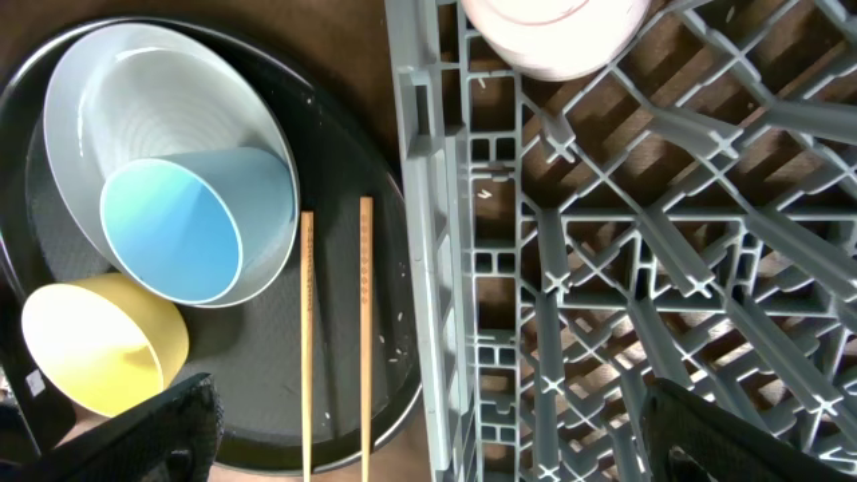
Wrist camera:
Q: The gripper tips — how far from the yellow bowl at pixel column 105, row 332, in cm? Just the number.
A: 39.0
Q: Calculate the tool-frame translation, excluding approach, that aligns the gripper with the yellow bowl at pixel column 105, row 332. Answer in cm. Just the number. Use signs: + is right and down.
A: -27.5, 15.4
